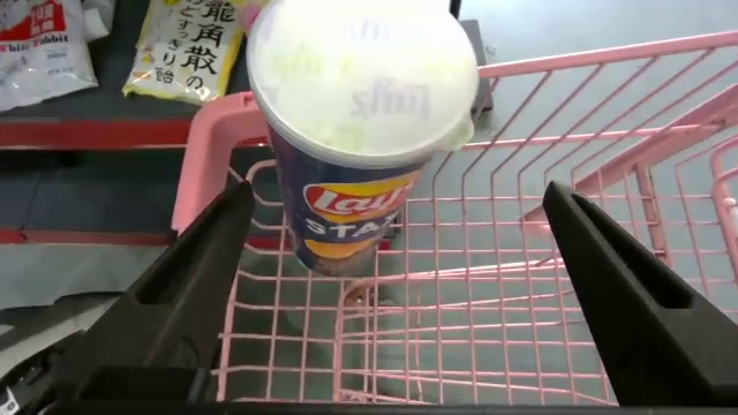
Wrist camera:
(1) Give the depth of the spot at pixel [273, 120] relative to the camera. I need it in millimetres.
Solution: Around 108 millimetres
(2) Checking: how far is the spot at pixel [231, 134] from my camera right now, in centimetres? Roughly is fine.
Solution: Around 23 centimetres
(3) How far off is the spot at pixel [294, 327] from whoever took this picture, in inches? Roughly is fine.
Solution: Around 35 inches
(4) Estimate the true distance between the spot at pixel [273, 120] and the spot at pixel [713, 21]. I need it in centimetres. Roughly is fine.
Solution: Around 149 centimetres
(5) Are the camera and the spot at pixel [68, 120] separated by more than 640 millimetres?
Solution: No
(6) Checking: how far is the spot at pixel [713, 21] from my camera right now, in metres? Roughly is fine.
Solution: Around 1.08 metres
